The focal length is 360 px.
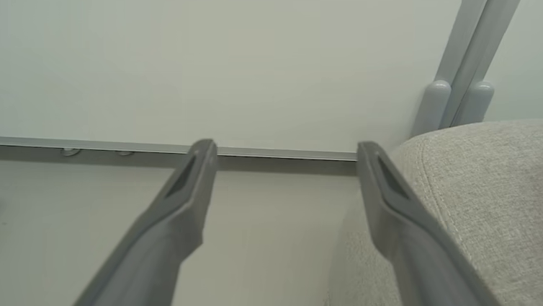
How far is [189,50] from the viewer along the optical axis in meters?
0.517

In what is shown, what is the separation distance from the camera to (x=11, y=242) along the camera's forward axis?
57.2cm

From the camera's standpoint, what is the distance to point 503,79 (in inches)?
21.12

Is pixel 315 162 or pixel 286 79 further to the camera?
pixel 315 162

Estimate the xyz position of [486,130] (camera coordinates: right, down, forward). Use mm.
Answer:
(176, -18, 285)

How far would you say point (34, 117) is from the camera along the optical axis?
60.5 cm

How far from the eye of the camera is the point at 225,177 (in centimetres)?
69.6

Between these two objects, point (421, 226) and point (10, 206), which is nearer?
point (421, 226)

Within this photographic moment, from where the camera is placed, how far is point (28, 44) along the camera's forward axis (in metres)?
0.513

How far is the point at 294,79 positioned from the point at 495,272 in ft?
1.318

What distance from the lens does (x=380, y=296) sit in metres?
0.249

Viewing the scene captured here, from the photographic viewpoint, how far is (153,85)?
55.8cm

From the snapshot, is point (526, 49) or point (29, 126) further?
point (29, 126)

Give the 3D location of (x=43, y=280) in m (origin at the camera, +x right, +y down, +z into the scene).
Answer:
(-0.335, 0.187, 0.528)

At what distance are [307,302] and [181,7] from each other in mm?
452

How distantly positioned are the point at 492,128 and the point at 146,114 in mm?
503

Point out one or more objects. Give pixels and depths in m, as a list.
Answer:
- seat (484, 203): 0.225 m
- upright post (484, 7): 0.468 m

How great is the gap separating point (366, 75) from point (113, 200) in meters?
0.488
